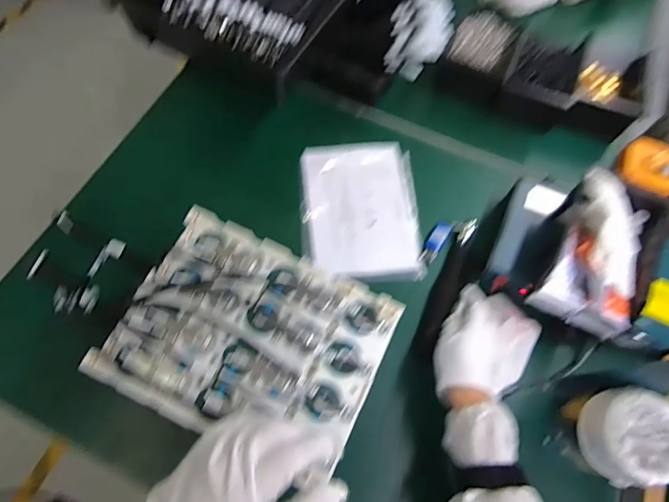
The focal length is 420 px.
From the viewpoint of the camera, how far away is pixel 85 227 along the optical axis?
0.622 m

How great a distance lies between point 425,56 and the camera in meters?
0.602

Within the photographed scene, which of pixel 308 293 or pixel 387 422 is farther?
pixel 387 422

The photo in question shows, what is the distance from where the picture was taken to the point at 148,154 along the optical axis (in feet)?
2.198

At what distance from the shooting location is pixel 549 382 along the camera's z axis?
528 mm

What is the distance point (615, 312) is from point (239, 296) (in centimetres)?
40.1

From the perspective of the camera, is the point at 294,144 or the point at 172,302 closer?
the point at 172,302

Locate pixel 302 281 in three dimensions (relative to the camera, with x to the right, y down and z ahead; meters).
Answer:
(-0.032, 0.030, 0.420)

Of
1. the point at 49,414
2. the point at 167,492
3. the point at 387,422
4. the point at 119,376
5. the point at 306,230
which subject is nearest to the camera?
the point at 167,492

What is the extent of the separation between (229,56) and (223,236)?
335 mm

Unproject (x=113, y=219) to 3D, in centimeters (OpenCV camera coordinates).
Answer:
(-34.2, -4.8, 65.1)

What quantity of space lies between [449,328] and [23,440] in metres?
1.493

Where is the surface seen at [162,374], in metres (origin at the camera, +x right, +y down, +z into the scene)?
(-0.157, 0.113, 0.384)

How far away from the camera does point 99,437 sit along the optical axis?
742 mm

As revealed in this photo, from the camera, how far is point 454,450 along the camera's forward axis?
1.362 ft

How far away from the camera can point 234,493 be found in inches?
9.83

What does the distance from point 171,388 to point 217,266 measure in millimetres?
121

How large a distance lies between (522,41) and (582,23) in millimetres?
366

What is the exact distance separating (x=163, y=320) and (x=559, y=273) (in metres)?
0.419

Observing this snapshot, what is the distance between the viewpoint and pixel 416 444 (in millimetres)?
499

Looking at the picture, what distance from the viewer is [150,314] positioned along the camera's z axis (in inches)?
15.76

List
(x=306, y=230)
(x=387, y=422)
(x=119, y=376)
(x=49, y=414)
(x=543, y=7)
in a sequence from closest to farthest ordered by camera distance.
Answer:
(x=119, y=376) → (x=387, y=422) → (x=306, y=230) → (x=49, y=414) → (x=543, y=7)

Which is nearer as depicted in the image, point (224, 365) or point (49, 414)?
point (224, 365)
